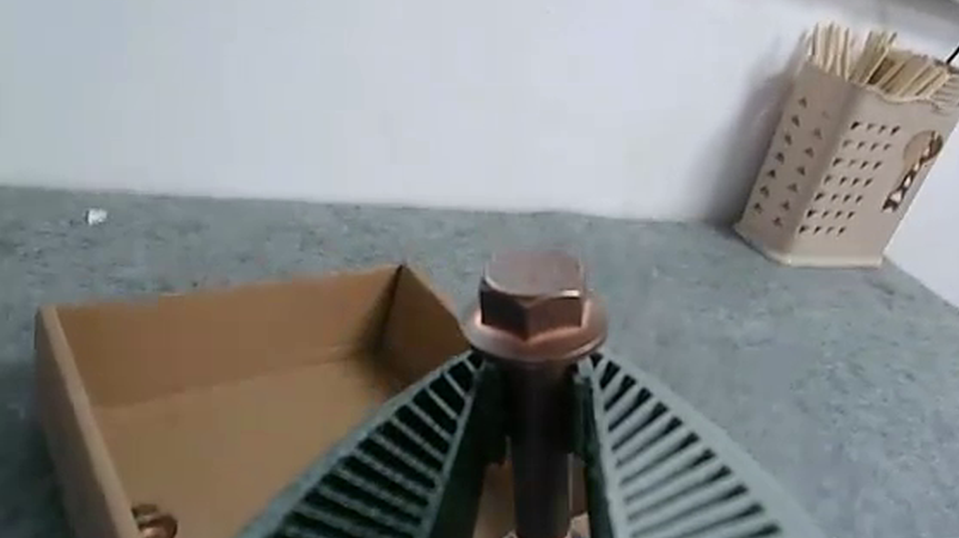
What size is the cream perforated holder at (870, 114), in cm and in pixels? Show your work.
Actual size ≈ 20.1 cm
Opposite edges: (795, 263), (899, 50)
Apparent size = √((899 - 795)² + (263 - 50)²) = 237 px
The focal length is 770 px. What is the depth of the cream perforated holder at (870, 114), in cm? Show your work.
Depth = focal length × actual size / apparent size = 770 × 20.1 / 237 = 65.3 cm
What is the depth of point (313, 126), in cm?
47.1
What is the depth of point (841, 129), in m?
0.60
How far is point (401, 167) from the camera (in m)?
0.52
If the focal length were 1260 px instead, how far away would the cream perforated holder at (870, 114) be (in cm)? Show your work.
Depth = focal length × actual size / apparent size = 1260 × 20.1 / 237 = 106.9 cm
